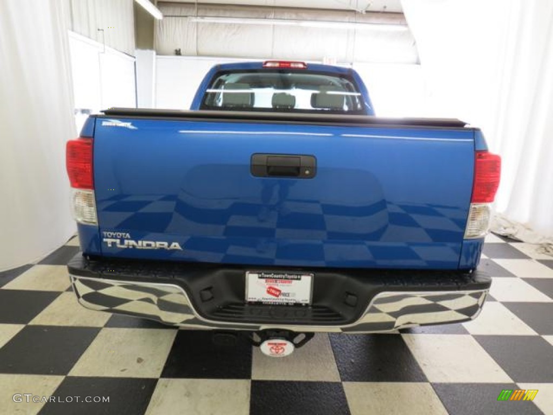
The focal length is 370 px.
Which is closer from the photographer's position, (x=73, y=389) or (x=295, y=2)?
(x=73, y=389)

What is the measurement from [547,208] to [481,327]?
223cm

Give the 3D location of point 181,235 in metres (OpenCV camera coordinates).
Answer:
(-0.34, 0.10, 1.32)

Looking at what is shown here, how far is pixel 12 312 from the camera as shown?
2.11m

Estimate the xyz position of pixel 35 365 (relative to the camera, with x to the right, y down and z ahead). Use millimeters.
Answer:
(-1083, 711, 1668)

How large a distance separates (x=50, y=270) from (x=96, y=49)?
18.3 feet

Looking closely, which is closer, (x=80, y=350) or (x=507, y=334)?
(x=80, y=350)

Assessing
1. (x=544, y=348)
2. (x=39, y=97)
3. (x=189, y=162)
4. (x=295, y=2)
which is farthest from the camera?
(x=295, y=2)

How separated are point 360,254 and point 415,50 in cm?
1024

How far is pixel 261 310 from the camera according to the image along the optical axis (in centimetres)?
133

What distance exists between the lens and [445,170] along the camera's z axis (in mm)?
1252

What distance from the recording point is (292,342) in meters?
1.37

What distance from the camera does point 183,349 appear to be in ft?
5.98

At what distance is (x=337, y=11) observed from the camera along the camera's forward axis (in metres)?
9.67

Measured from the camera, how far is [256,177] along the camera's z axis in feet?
4.10

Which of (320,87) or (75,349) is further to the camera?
(320,87)

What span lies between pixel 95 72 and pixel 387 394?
7.33 metres

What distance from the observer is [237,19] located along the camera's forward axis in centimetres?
872

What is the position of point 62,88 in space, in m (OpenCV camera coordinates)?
(-1.73, -0.96, 3.00)

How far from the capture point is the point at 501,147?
13.9ft

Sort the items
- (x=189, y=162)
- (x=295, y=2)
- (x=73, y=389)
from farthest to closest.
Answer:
(x=295, y=2)
(x=73, y=389)
(x=189, y=162)

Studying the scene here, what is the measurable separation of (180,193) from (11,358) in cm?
124

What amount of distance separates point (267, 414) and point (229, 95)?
84.6 inches
